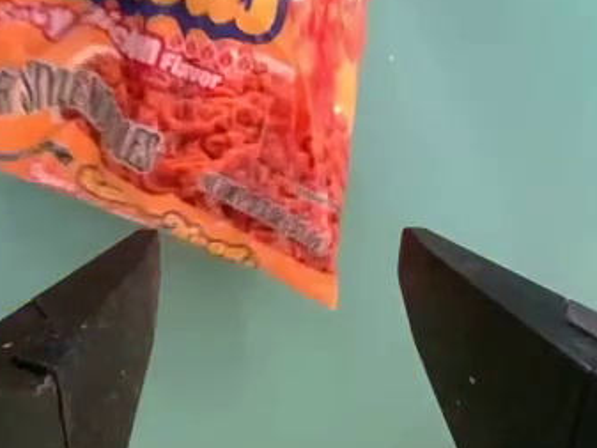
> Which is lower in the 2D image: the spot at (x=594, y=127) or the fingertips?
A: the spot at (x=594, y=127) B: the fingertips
B
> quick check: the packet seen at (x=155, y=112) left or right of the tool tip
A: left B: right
A
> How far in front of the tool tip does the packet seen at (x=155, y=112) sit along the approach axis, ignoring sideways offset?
1.9 centimetres.
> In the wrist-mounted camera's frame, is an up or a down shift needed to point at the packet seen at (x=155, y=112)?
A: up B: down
A
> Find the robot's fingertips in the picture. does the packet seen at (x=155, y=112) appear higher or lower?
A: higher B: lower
A
